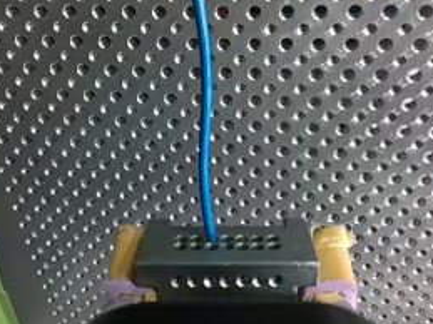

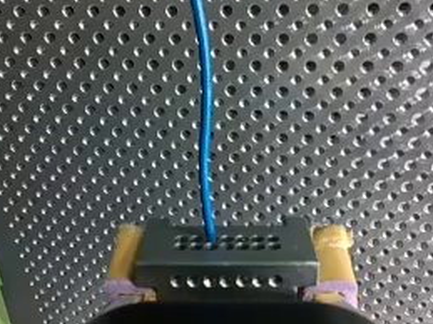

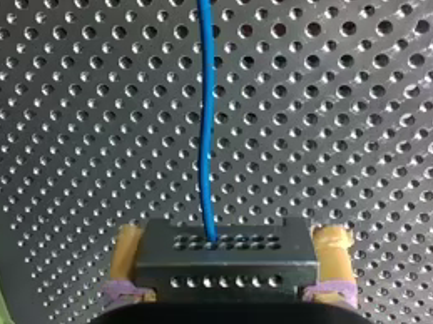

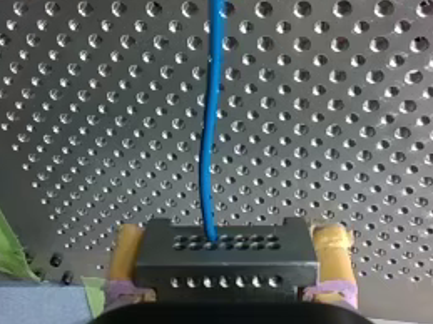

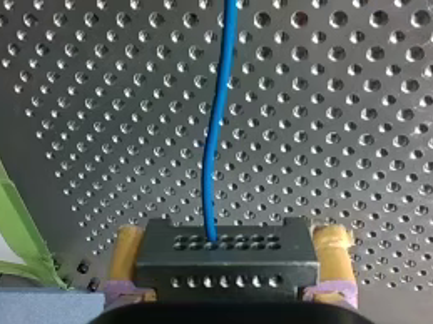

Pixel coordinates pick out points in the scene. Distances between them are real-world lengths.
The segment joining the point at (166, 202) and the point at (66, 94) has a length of 11.3 cm.
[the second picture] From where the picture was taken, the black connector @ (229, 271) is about 11.1 cm away.
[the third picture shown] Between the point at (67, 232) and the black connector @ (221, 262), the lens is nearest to the black connector @ (221, 262).
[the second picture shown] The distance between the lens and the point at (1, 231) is 51.9 cm.
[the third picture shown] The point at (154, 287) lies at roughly 11.5 cm from the camera.
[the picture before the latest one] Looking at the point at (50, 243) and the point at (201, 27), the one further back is the point at (50, 243).
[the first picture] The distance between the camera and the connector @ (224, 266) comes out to 11.1 cm.
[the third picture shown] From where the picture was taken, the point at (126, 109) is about 35.1 cm away.
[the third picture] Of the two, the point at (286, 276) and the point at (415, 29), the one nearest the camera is the point at (286, 276).
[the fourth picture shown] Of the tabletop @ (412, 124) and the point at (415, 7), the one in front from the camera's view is the point at (415, 7).
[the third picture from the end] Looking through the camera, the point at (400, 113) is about 31.7 cm away.
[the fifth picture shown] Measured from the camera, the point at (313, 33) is 27.2 cm away.
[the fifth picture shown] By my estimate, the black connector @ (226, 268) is 11.0 cm from the camera.
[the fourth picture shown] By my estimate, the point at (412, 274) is 39.8 cm from the camera.
